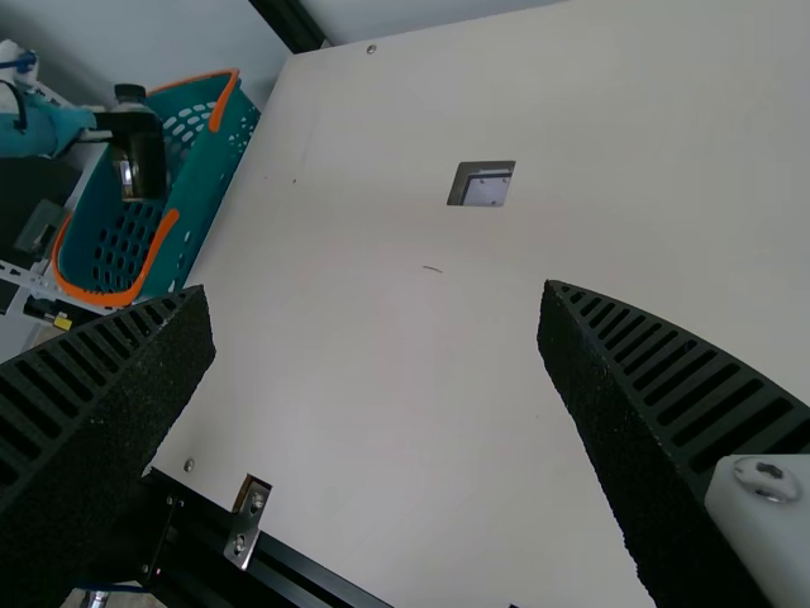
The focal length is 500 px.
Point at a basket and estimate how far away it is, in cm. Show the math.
Pixel: (122, 252)
Edge pixels: (97, 305), (214, 72)
Size in the image = sqrt((214 - 97)^2 + (305 - 72)^2) = 261 px
Physical size: about 39.6 cm
Depth = focal length * physical size / size in the image = 500 * 39.6 / 261 = 75.9 cm
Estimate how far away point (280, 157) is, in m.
0.673
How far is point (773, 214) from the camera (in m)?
0.353
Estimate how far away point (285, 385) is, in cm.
52.1
